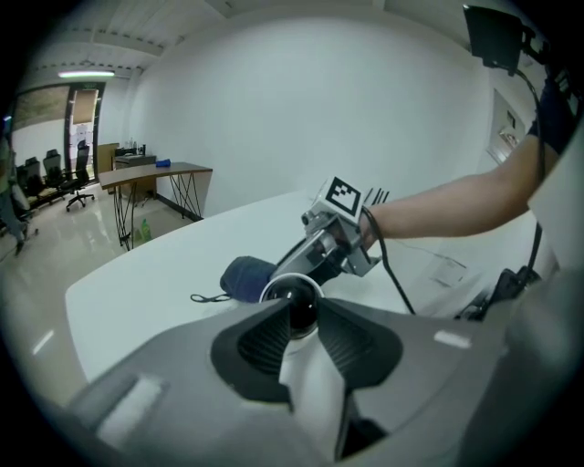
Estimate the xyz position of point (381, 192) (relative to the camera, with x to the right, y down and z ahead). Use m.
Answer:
(0.524, -0.247, 0.761)

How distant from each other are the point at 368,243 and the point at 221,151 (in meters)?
1.431

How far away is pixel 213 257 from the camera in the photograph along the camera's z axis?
0.860 feet

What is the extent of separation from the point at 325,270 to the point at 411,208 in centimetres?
17.8

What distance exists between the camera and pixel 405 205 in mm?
195

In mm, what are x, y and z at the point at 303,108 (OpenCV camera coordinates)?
(41, -888, 781)

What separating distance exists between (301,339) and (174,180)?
6.914 feet

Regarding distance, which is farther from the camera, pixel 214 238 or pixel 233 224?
pixel 233 224

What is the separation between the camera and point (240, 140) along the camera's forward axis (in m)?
0.999

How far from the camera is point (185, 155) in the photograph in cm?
120.2

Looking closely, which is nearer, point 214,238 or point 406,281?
point 214,238

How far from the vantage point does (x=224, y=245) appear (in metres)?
0.304

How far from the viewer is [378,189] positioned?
849 millimetres

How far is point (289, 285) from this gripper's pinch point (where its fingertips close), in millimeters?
21

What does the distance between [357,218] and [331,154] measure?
87.3cm

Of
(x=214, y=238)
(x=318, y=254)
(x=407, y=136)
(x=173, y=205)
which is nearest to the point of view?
(x=318, y=254)

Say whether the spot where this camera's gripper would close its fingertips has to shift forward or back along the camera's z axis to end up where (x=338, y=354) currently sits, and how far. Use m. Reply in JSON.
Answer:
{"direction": "back", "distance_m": 0.032}

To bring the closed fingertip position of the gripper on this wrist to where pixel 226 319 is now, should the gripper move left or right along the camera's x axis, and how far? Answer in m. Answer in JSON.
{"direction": "left", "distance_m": 0.049}

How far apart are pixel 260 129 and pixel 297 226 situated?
951mm

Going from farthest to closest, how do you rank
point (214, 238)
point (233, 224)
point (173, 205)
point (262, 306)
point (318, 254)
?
1. point (173, 205)
2. point (233, 224)
3. point (214, 238)
4. point (318, 254)
5. point (262, 306)

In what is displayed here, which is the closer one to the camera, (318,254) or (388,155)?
(318,254)

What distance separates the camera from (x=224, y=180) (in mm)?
1186

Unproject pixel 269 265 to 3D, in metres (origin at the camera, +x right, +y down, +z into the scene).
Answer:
(-0.039, 0.046, 0.184)

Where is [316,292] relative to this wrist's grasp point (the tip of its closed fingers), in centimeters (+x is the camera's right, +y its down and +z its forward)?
(1.1, 0.8, 2.4)

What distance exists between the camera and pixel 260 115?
2.870 feet

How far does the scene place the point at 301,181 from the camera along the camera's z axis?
100.3cm

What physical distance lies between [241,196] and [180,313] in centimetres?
119.9
